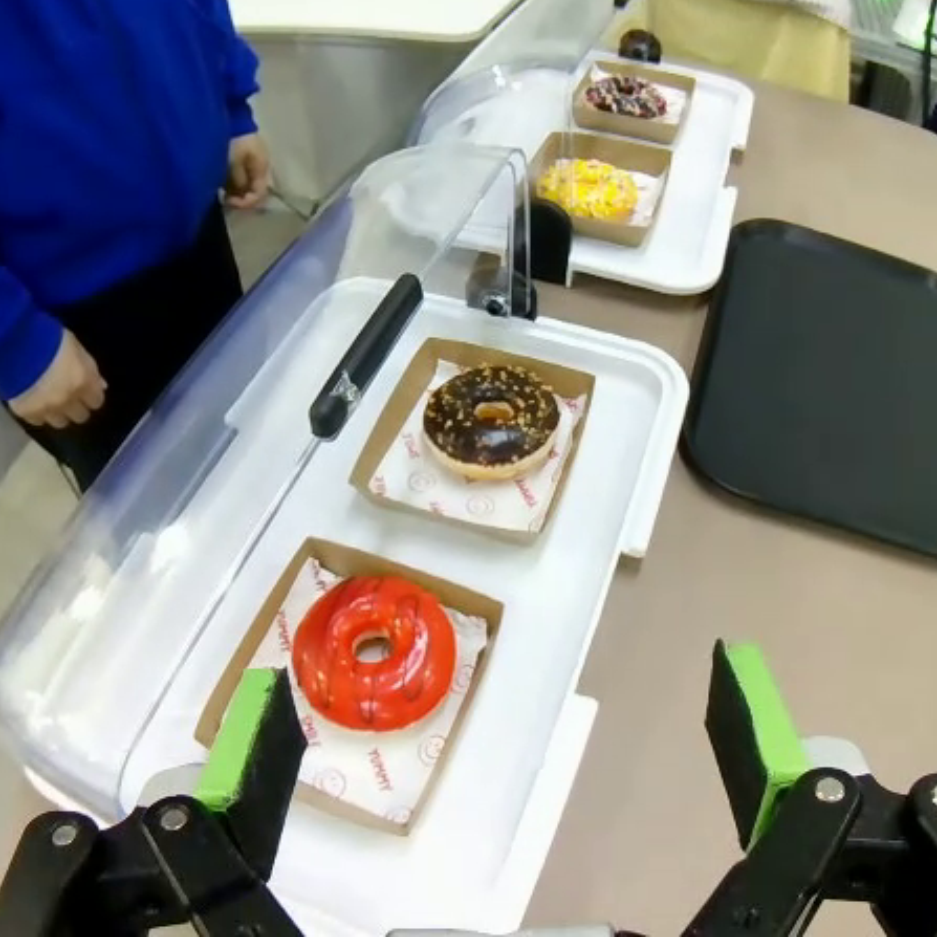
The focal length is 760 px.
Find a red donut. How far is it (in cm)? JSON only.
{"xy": [386, 694], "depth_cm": 38.9}
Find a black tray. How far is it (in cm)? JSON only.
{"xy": [843, 413], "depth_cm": 54.4}
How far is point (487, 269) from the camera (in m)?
0.560
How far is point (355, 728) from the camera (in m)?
0.390
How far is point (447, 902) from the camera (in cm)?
34.4
